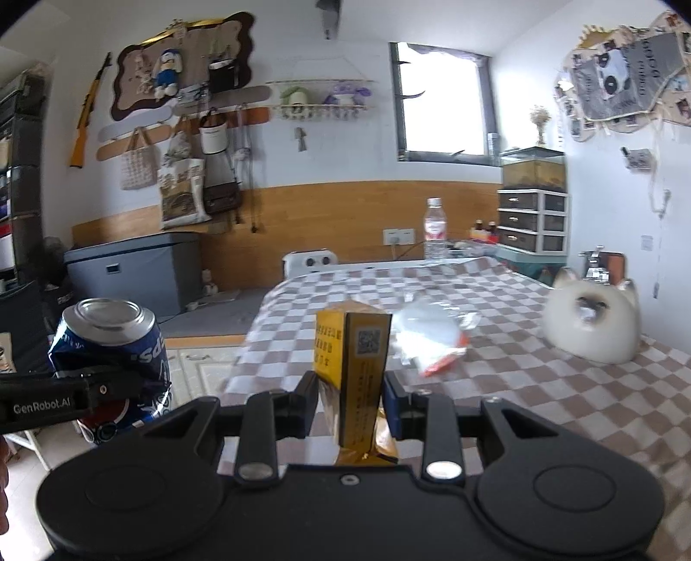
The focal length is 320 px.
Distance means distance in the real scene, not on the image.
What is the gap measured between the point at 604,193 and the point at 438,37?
4.115 feet

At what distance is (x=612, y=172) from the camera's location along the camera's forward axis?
0.865 meters

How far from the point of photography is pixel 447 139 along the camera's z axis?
166.3cm

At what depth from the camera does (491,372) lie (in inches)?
14.49

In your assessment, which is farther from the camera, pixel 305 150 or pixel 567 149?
pixel 305 150

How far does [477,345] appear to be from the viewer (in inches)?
17.52

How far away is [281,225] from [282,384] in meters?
1.380

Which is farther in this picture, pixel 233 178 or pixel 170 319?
pixel 233 178

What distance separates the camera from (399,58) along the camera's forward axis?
1.480 meters

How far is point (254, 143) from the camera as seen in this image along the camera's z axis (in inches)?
58.77

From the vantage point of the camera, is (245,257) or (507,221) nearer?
(507,221)

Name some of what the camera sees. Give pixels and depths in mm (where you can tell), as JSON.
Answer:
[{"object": "clear plastic bag", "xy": [431, 341]}, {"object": "water bottle", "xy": [435, 229]}, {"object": "white cat-shaped ornament", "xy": [592, 323], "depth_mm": 350}, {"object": "tabletop", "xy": [540, 388], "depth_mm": 316}, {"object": "yellow carton", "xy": [351, 357], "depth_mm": 117}]

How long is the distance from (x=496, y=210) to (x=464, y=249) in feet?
1.594

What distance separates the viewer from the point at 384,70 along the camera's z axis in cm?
145.5

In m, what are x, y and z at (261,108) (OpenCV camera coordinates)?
(-0.488, -1.019, 1.440)

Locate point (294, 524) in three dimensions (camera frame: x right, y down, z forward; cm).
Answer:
(-1.0, 3.7, 4.3)

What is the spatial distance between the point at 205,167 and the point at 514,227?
1.577m

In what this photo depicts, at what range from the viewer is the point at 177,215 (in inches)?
57.06
